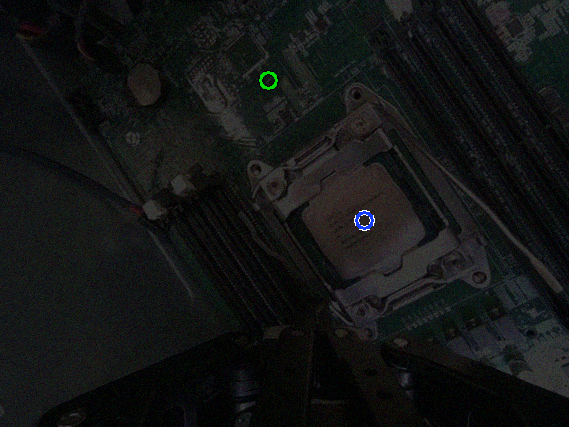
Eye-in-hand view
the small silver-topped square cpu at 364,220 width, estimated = 0.043 m
